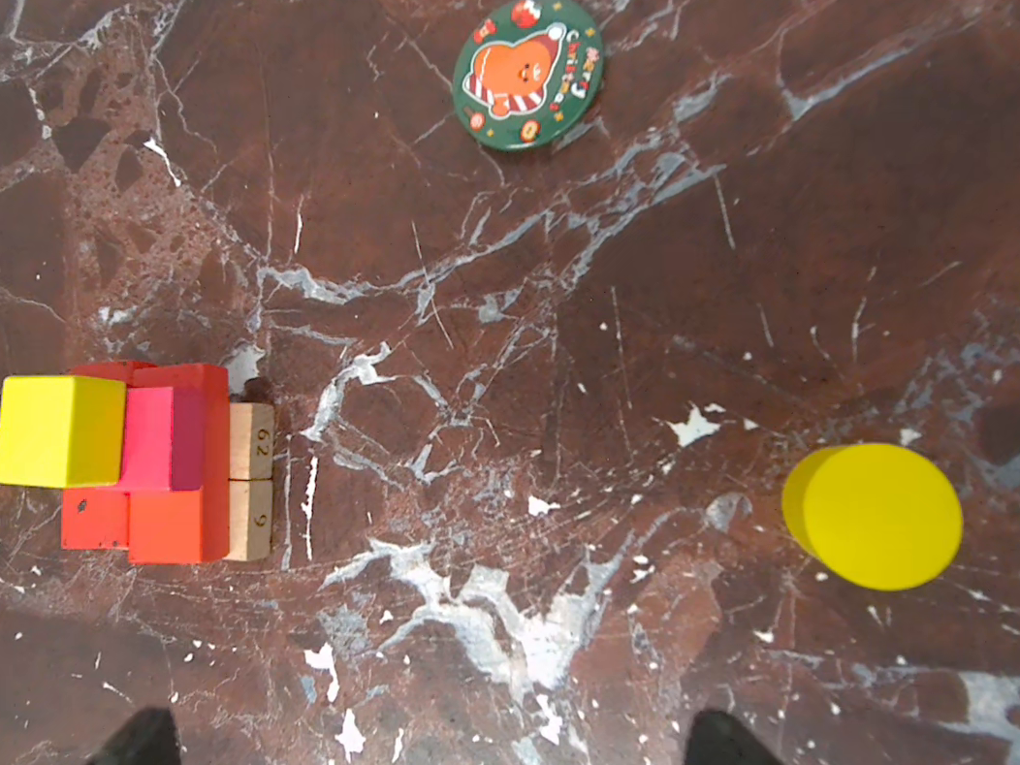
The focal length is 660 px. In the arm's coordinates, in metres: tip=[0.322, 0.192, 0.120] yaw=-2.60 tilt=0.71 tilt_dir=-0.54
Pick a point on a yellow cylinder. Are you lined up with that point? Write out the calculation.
Yellow cylinder: pixel (872, 515)
Going straight down, the gripper lands at: (554, 600)
Offset right in the picture: about 0.077 m
Offset up in the picture: about 0.026 m
Picture right, in the arm's axes = (cos(yaw), sin(yaw)) = (cos(-2.60), sin(-2.60)) = (-0.857, -0.516)
Picture up, in the arm's axes = (-sin(yaw), cos(yaw)) = (0.516, -0.857)
Move = offset right * picture right + offset up * picture up = 0.077 * (-0.857, -0.516) + 0.026 * (0.516, -0.857) = (-0.053, -0.062) m
Target = tip + move = (0.322, 0.192) + (-0.053, -0.062) = (0.269, 0.130) m
Length of the move = sqrt((-0.053)^2 + (-0.062)^2) = 0.082 m
Lined up (within 0.02 m)? 0.082 >= 0.02, so no
